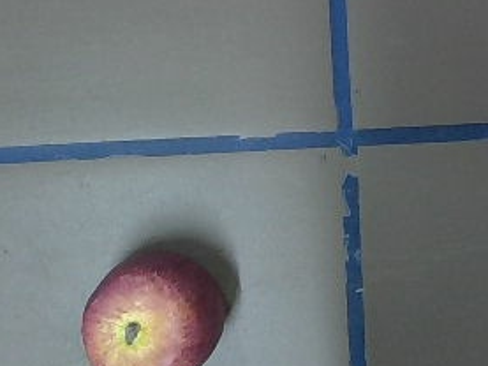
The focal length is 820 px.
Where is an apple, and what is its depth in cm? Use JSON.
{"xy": [152, 321], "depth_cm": 43.5}
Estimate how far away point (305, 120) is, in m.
0.481
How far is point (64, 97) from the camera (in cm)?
48.5
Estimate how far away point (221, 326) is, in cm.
46.0
